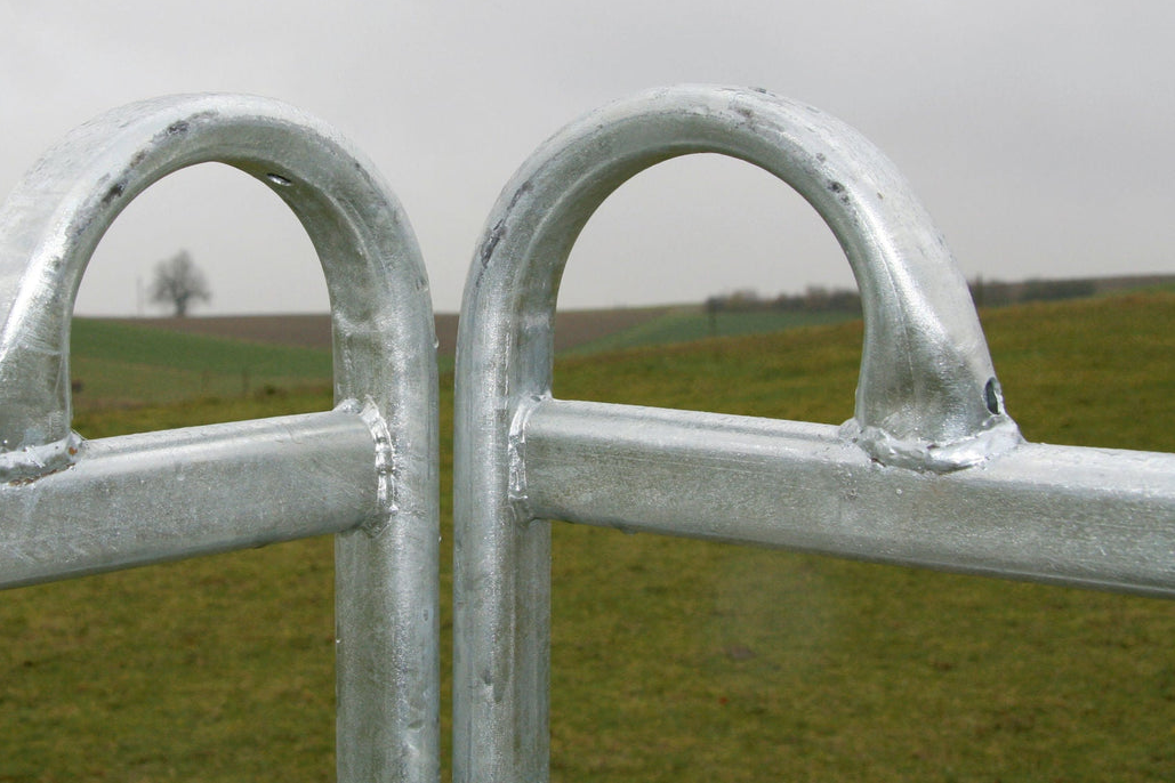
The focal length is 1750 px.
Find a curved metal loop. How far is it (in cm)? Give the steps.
Location: (842, 185)
Edges: (508, 188), (982, 339)
Size in pixels = √((982 − 508)² + (339 − 188)²) = 497 px
Physical size ≈ 21.3 cm
Depth = focal length × physical size / size in pixels = 1750 × 21.3 / 497 = 75.0 cm
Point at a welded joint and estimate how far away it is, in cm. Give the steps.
Location: (947, 452)
Edges: (844, 440), (1020, 430)
Size in pixels = √((1020 − 844)² + (440 − 430)²) = 176 px
Physical size ≈ 7.4 cm
Depth = focal length × physical size / size in pixels = 1750 × 7.4 / 176 = 73.6 cm
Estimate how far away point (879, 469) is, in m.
0.744
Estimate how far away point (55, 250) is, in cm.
71.8
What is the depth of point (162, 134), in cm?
75.3
